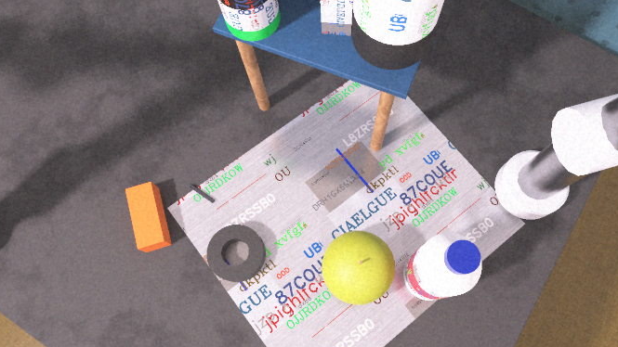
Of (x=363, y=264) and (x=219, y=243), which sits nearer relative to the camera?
(x=363, y=264)

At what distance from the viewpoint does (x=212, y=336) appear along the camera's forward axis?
528 mm

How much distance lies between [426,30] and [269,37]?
150mm

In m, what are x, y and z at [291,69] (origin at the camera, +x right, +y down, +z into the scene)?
(-0.023, -0.143, 0.633)

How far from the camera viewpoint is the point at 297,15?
45.0 centimetres

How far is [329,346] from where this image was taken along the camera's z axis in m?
0.516

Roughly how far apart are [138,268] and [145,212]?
6.9 cm

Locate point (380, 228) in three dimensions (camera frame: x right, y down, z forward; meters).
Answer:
(0.089, 0.069, 0.555)

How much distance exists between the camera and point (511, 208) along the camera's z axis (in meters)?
0.536

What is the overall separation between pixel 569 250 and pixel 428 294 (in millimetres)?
899

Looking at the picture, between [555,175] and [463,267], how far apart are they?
0.528 ft

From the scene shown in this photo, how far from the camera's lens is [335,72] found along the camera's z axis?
431mm

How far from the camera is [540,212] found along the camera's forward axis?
51.7 cm

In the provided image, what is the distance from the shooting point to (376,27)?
1.229 ft

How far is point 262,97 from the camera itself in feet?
1.907

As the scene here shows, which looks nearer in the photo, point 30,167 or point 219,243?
point 219,243
